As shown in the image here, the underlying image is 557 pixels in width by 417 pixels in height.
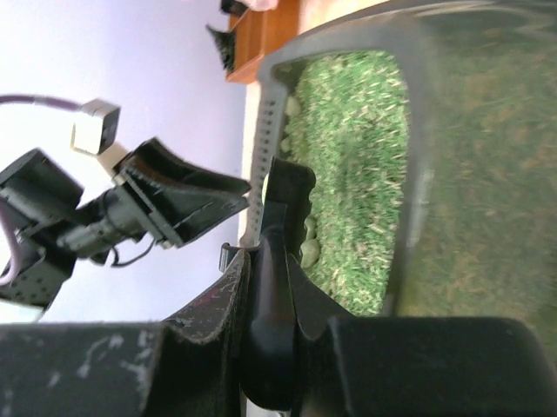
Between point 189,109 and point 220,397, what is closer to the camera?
point 220,397

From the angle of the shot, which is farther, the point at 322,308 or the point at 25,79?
the point at 25,79

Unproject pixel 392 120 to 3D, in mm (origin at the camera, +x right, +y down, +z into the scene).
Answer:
(70, -56, 210)

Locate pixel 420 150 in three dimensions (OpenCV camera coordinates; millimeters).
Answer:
(39, -17, 93)

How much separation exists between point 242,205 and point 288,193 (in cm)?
17.2

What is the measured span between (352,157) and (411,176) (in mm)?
144

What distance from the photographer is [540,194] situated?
15.4 centimetres

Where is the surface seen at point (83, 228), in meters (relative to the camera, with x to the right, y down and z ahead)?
(-0.205, 0.018, 0.354)

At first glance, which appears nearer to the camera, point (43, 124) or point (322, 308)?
point (322, 308)

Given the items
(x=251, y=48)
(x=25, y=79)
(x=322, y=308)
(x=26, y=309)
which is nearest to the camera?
(x=322, y=308)

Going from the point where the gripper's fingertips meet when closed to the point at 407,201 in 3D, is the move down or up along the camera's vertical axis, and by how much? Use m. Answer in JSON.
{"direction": "up", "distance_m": 0.023}

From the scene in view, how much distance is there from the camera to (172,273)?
0.82 meters

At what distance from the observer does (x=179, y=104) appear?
75.2 cm

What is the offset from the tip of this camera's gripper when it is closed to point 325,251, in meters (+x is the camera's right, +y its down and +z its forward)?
(0.052, 0.020, 0.197)

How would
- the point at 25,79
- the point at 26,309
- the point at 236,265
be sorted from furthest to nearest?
the point at 25,79
the point at 26,309
the point at 236,265

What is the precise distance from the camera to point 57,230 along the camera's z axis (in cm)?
35.9

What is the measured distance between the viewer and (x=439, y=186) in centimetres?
9.1

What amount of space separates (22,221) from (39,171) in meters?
0.06

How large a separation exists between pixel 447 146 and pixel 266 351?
0.226 feet

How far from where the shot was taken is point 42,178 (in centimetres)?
32.6

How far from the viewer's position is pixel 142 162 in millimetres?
326

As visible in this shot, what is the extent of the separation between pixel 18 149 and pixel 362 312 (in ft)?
2.40

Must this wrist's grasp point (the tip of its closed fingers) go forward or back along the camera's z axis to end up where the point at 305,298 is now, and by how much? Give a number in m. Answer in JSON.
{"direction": "back", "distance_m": 0.056}

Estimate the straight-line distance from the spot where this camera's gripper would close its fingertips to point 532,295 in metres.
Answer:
0.12

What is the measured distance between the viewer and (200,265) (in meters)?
0.84

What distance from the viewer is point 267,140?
14.14 inches

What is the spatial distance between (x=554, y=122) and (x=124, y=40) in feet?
2.51
